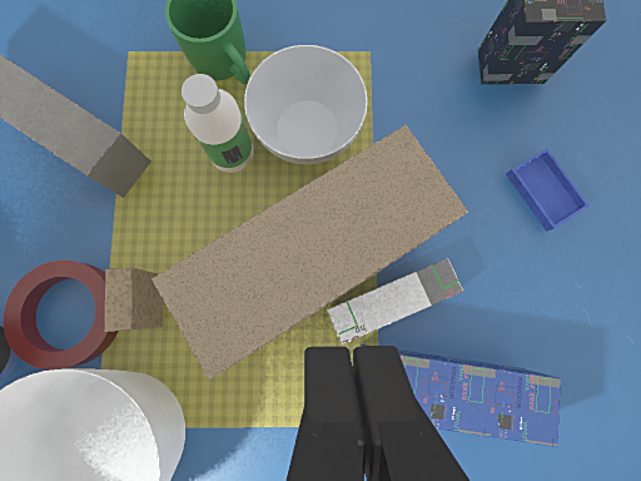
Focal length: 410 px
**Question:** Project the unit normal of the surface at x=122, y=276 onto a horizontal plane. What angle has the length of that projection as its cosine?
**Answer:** Around 90 deg.

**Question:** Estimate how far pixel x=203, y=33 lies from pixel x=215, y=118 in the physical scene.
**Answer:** Around 198 millimetres.

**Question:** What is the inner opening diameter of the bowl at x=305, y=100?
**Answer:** Around 121 millimetres.

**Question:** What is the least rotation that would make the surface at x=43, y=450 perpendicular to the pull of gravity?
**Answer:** Around 81 deg.

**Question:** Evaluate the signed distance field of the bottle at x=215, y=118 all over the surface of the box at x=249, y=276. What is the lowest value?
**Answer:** Around 100 millimetres.

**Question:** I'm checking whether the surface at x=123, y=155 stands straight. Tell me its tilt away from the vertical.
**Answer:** Around 0 deg.

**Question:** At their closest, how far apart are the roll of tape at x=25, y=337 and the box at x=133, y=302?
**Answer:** Around 18 millimetres.

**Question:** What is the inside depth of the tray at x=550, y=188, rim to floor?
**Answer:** Around 13 millimetres.

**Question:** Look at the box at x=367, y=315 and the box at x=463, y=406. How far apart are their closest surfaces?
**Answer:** Around 10 millimetres.

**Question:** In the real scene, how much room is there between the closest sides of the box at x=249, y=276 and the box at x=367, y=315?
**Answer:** Around 4 millimetres.

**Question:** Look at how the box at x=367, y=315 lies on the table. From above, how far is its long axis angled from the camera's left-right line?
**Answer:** Around 23 deg.

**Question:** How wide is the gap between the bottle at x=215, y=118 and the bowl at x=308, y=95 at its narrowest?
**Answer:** Around 4 millimetres.

